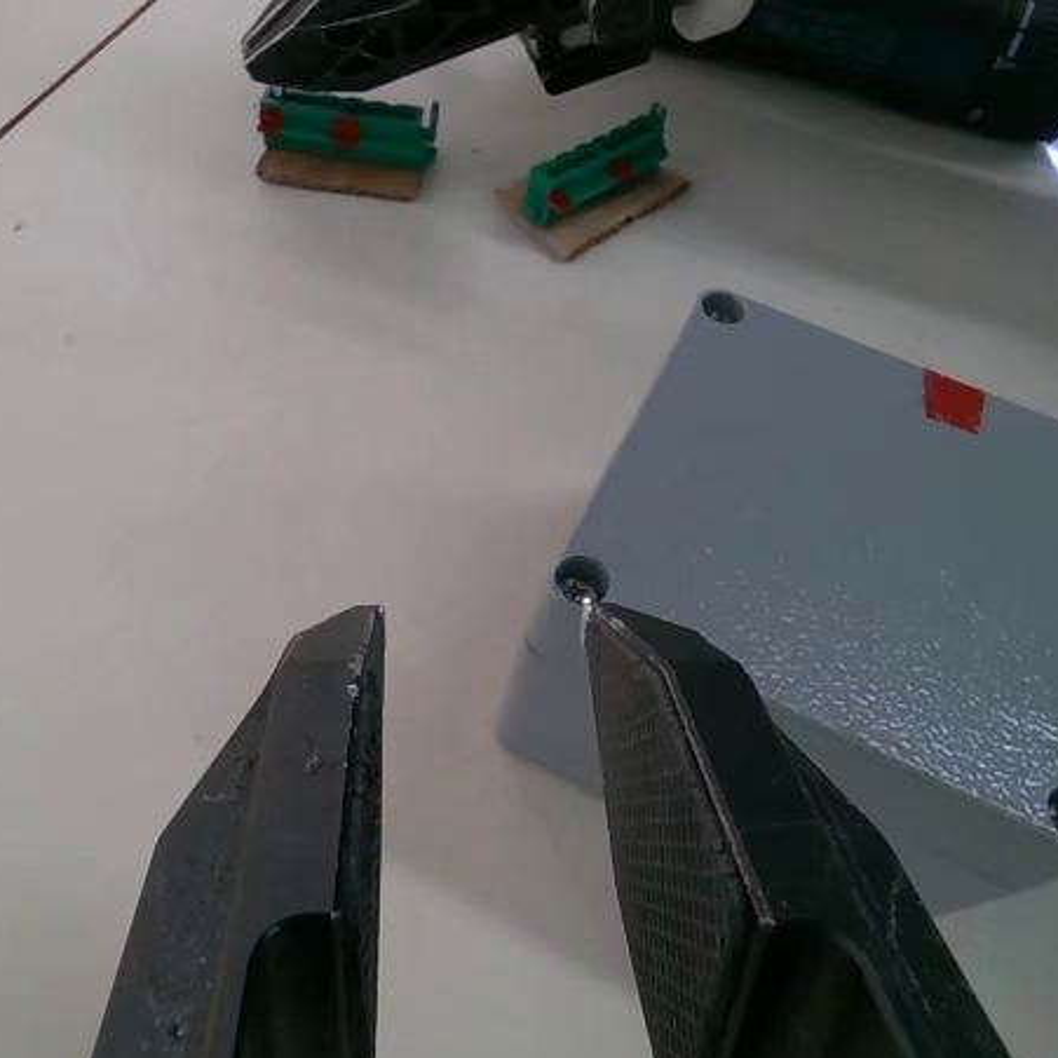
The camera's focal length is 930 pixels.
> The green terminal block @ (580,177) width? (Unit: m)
Around 0.016 m across.
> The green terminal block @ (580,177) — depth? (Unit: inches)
About 9.9 in from the camera.
